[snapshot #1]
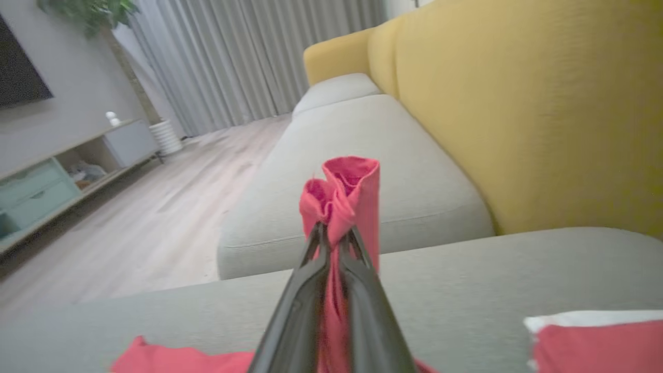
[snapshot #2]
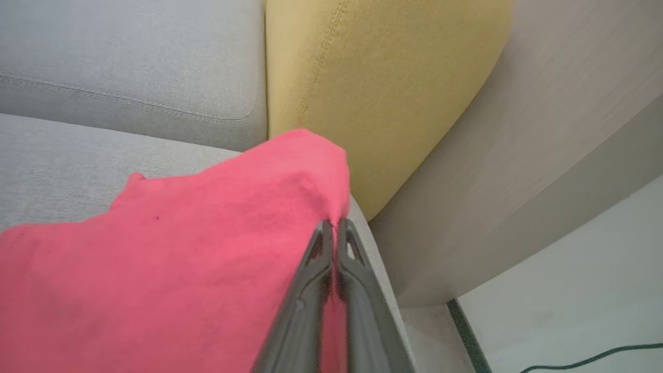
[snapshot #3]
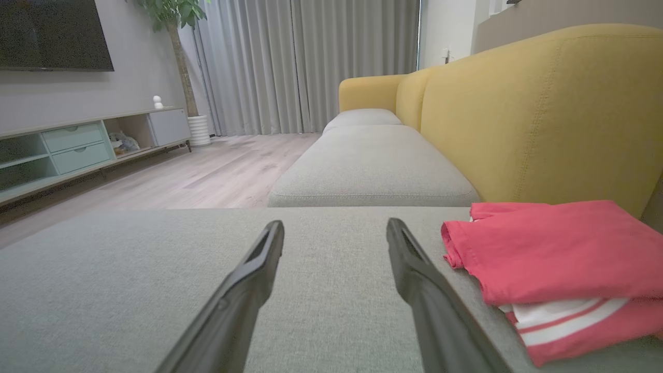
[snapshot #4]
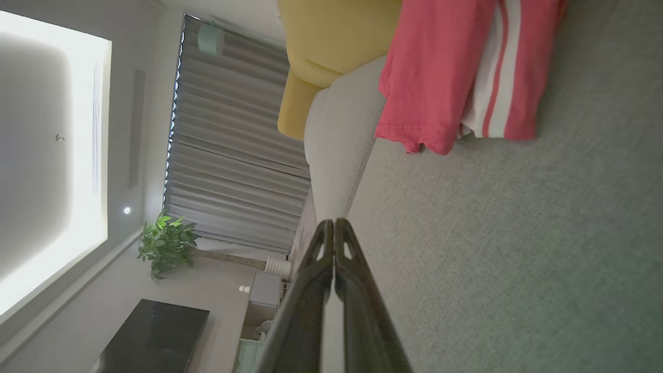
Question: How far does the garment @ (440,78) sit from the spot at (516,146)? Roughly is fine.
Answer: ~7 centimetres

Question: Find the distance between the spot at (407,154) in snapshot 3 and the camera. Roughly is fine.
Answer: ~83 centimetres

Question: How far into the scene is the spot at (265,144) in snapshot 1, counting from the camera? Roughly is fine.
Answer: ~232 centimetres

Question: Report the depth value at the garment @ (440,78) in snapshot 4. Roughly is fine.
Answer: ~18 centimetres

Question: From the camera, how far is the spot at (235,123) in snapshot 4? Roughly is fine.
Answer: ~343 centimetres

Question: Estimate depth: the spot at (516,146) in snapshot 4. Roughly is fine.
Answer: ~15 centimetres

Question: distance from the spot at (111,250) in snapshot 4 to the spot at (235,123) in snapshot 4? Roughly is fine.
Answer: ~226 centimetres

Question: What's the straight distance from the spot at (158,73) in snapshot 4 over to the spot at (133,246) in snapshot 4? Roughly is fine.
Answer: ~226 centimetres

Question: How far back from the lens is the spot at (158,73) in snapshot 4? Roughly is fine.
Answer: ~308 centimetres

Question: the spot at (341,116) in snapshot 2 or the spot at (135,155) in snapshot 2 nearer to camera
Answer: The spot at (135,155) in snapshot 2

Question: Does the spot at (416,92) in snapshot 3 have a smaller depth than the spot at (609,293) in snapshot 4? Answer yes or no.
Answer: No

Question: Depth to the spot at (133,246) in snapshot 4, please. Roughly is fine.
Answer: ~336 centimetres

